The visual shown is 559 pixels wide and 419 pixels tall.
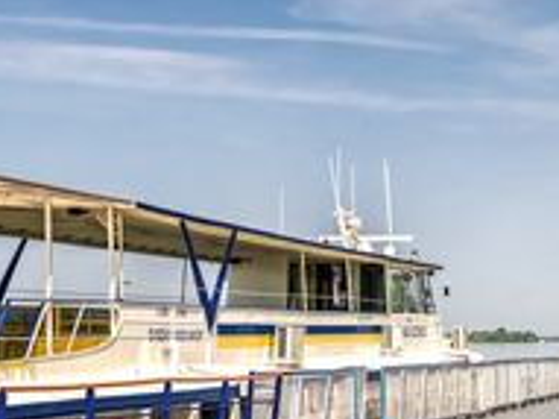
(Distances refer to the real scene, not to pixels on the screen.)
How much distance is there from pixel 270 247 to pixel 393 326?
7.23 meters

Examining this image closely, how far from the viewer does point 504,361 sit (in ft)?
115

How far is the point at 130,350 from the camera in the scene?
18524 mm

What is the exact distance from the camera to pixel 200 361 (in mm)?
21009

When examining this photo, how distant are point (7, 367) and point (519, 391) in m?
22.1

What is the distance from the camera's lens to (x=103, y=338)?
18.8 m

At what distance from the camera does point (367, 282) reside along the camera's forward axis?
108ft

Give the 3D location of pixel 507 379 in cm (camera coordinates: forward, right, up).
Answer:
(3482, 499, -383)

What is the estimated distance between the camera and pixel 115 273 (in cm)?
1809

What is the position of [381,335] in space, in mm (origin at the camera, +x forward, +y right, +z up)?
(32720, 2117, -2707)

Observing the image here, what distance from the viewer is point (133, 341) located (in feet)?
61.0

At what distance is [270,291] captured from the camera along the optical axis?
29.9m

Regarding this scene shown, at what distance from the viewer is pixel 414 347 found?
35.1m

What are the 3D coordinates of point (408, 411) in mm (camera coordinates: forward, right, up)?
(26342, 2149, -3486)
